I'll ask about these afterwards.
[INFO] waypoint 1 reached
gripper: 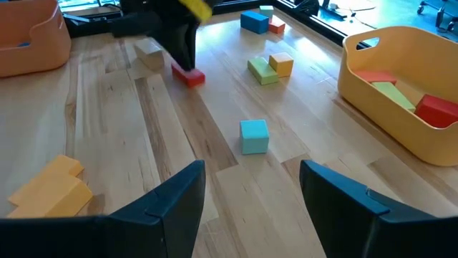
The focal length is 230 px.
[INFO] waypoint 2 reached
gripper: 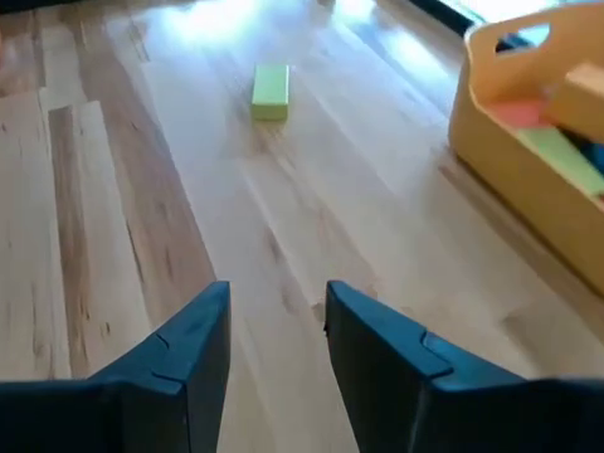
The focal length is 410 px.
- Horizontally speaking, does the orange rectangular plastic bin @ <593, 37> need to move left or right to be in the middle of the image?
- Left
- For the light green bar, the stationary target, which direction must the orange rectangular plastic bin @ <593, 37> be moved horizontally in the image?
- Left
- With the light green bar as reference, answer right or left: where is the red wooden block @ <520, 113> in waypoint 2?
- Right
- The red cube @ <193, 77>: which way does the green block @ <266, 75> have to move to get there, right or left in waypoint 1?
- Left
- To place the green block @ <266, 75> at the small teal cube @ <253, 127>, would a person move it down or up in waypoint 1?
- Down
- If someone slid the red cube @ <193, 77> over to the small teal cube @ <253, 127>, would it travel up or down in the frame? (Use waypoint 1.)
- Down
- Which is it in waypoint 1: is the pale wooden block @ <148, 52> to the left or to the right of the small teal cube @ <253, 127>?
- Left
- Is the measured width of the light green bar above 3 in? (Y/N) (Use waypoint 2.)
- N
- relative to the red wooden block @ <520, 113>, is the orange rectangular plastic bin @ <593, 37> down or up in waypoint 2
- Up
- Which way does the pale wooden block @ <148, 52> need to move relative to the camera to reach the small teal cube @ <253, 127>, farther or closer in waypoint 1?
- Closer
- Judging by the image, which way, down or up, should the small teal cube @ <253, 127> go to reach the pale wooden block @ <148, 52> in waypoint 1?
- Up
